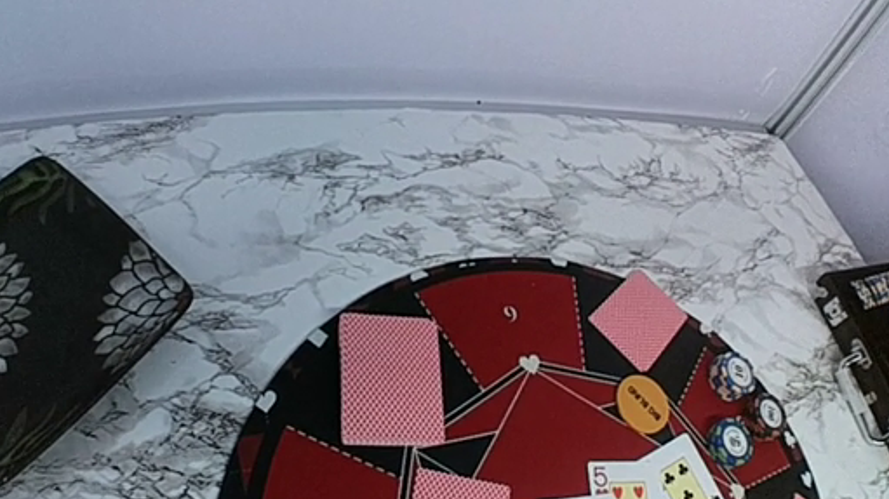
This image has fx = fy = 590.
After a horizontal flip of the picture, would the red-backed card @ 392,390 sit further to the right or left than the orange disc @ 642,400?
Right
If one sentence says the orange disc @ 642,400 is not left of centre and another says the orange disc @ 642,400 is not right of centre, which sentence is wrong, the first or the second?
The second
